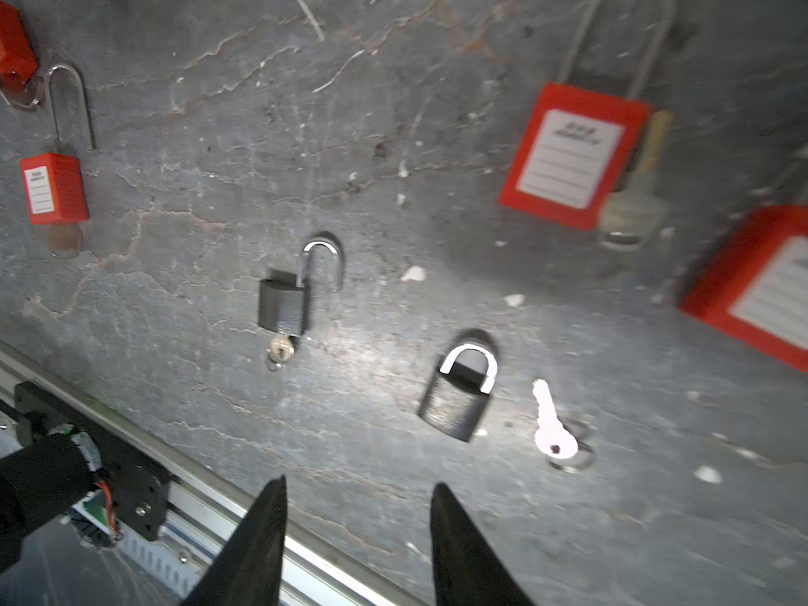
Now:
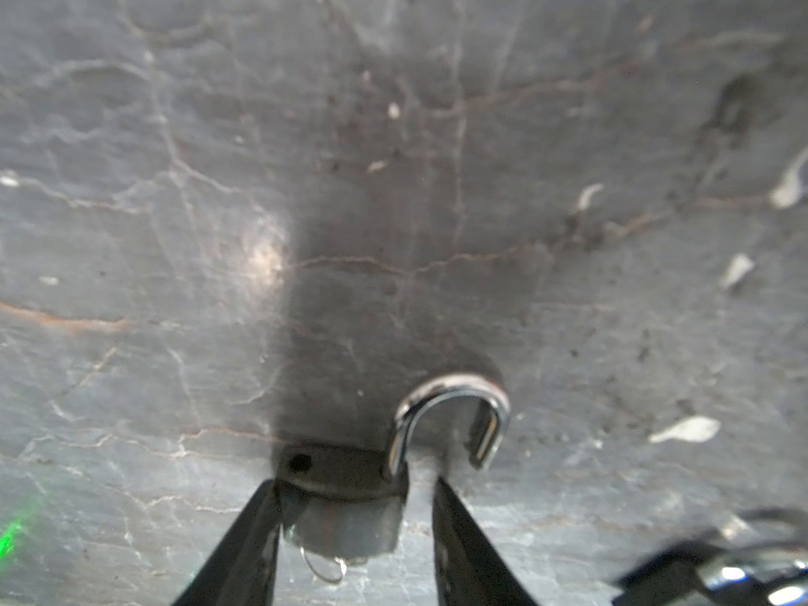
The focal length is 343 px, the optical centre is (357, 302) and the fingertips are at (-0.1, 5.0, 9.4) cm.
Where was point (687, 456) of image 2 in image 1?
[420, 290]
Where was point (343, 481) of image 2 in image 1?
[281, 283]
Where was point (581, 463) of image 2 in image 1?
[380, 295]
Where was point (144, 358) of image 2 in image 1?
[229, 239]
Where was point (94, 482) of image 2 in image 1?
[195, 310]
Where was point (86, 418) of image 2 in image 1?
[203, 269]
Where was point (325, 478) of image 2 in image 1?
[276, 281]
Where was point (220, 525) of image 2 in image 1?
[238, 343]
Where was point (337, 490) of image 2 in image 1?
[279, 286]
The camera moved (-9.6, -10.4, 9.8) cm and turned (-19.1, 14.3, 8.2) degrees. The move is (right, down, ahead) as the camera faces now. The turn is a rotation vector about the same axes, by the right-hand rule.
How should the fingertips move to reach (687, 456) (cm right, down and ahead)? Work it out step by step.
Match in image 1: (420, 290)
Lens distortion: small
With the camera's turn undone = (420, 290) rotated by (19.1, -14.3, -8.2) degrees = (323, 167)
Shift in x = 323 - 687 = -364 px
Pixels from centre = 323 - 357 = -34 px
Depth = (focal length * move right - pixels from centre * move ahead) / shift = (343 * (-9.6) - (-34) * 9.8) / (-364) = (-3292.8 - (-333.2)) / (-364) = -2959.6 / (-364) = 8.1 cm
Right of the camera ≈ 7.9 cm
Down from the camera ≈ 3.4 cm
From the fingertips = (right, down, depth) - fingertips = (7.9, 3.4, 8.1) - (-0.1, 5.0, 9.4) = (8.0, -1.6, -1.3) cm
If I closed now, would that point be between the fingertips? no
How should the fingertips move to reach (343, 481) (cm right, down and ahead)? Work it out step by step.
Match in image 1: (281, 283)
Lens distortion: small
With the camera's turn undone = (281, 283) rotated by (19.1, -14.3, -8.2) degrees = (162, 174)
Shift in y = 174 - 481 = -307 px
Pixels from centre = 174 - 302 = -128 px
Depth = (focal length * move down - pixels from centre * move ahead) / shift = (343 * (-10.4) - (-128) * 9.8) / (-307) = (-3567.2 - (-1254.4)) / (-307) = -2312.8 / (-307) = 7.5 cm
Right of the camera ≈ -0.3 cm
Down from the camera ≈ 3.7 cm
From the fingertips = (right, down, depth) - fingertips = (-0.3, 3.7, 7.5) - (-0.1, 5.0, 9.4) = (-0.2, -1.3, -1.9) cm
If I closed now, would that point be between the fingertips? no
